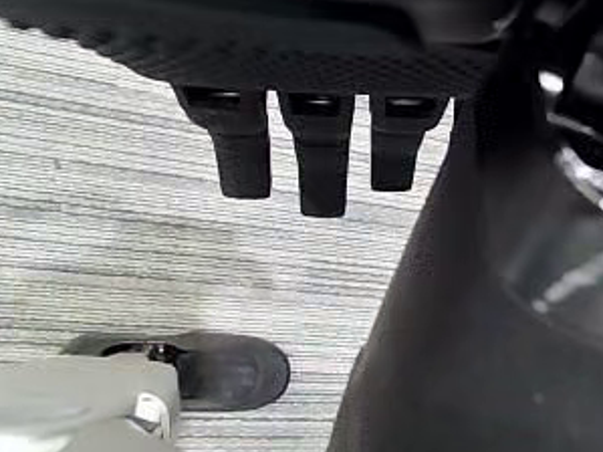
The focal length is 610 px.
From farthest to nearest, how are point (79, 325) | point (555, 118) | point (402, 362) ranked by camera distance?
1. point (79, 325)
2. point (402, 362)
3. point (555, 118)

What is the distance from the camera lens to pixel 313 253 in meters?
0.640

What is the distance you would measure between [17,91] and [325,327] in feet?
1.198

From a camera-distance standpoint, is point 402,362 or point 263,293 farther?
point 263,293

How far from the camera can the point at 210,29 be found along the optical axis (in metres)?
0.075

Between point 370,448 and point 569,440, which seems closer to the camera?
point 569,440

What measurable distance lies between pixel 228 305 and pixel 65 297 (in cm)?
14.4

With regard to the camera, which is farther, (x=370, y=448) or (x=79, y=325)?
(x=79, y=325)

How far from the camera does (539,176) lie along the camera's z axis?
2.74 inches

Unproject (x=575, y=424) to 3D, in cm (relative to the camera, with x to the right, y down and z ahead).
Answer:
(3.5, 2.5, 7.5)

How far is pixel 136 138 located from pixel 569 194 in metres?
0.590

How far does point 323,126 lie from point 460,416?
0.252 feet

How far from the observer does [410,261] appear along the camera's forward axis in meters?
0.095

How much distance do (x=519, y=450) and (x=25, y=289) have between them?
0.584m

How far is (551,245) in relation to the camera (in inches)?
2.70

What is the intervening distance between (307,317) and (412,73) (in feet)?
1.853

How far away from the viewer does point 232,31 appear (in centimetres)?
7.5

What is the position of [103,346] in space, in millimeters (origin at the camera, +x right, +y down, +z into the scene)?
(-177, 109, 602)

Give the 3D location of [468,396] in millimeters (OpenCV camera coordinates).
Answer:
(23, 23, 82)

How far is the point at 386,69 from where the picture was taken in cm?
8.1

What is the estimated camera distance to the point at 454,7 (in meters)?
0.063

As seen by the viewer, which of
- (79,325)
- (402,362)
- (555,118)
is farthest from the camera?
(79,325)

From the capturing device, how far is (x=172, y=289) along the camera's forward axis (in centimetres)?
61.6
